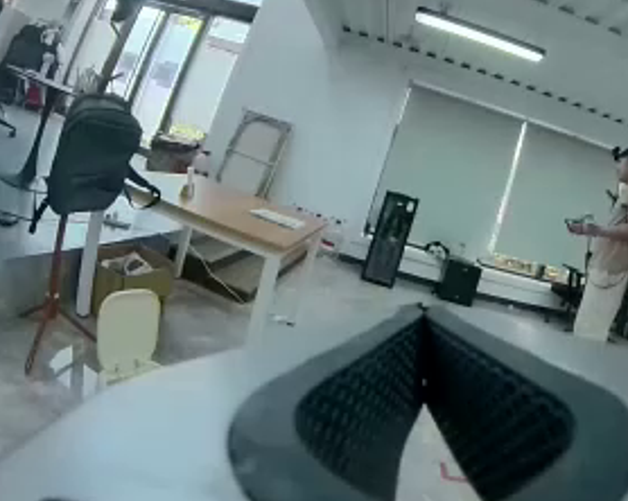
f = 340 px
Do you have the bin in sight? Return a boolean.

True

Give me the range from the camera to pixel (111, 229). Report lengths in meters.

2.26 meters

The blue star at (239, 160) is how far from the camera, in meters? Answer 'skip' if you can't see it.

skip

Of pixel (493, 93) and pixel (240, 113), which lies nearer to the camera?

Pixel (493, 93)

